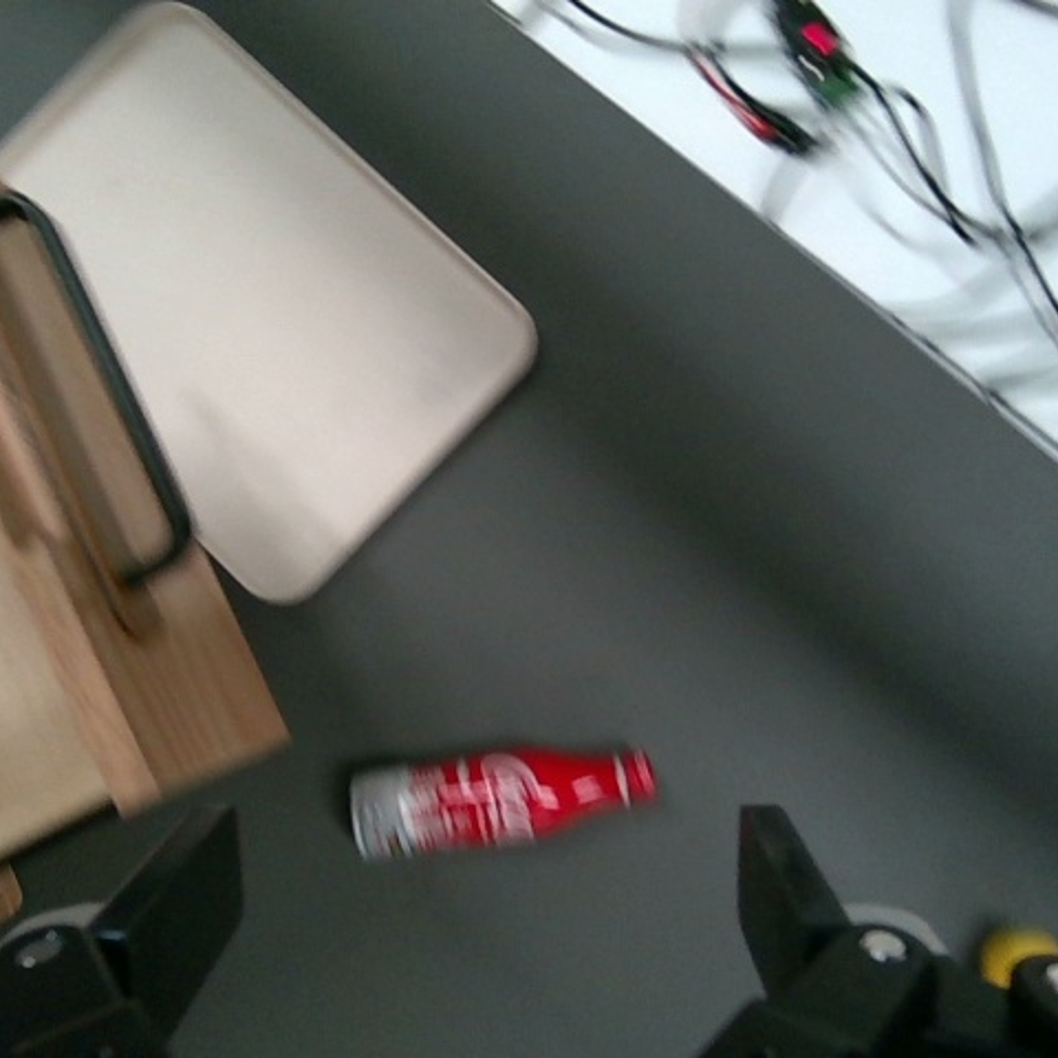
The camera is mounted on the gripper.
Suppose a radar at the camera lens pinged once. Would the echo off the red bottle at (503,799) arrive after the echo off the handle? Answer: yes
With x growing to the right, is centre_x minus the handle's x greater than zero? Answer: yes
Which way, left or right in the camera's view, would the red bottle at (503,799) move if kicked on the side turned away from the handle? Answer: left
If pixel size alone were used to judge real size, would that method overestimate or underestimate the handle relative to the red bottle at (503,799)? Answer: overestimate
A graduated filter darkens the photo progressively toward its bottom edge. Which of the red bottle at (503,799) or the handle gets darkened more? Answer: the red bottle
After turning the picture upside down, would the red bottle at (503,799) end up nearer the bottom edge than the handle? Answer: no
